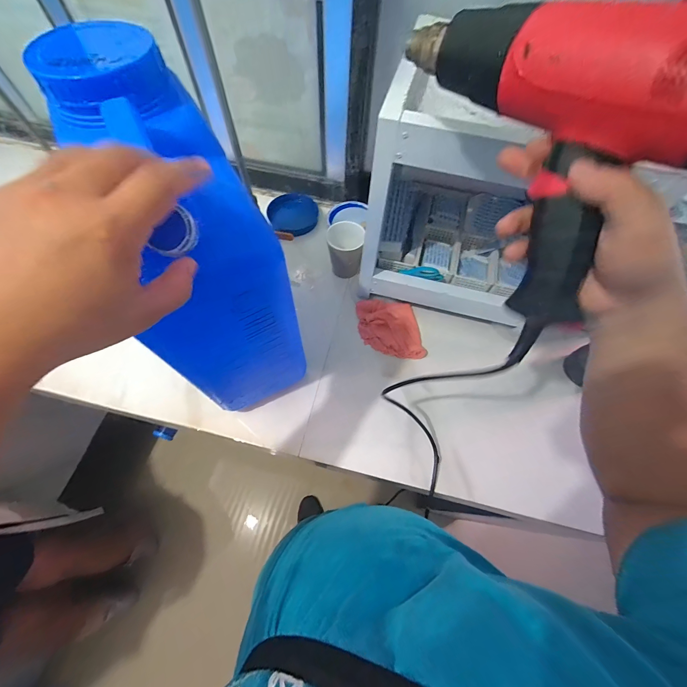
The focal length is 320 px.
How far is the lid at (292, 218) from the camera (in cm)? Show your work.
Endpoints: (266, 214), (319, 214)
Real size ~ 13.0 cm
Size in the image = 319 - 266 = 53 px
Distance = focal length * real size / size in the image = 320 * 13.0 / 53 = 78.5 cm
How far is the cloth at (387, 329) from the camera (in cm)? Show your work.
Endpoints: (357, 330), (420, 330)
Real size ~ 12.7 cm
Size in the image = 420 - 357 = 63 px
Distance = focal length * real size / size in the image = 320 * 12.7 / 63 = 64.5 cm
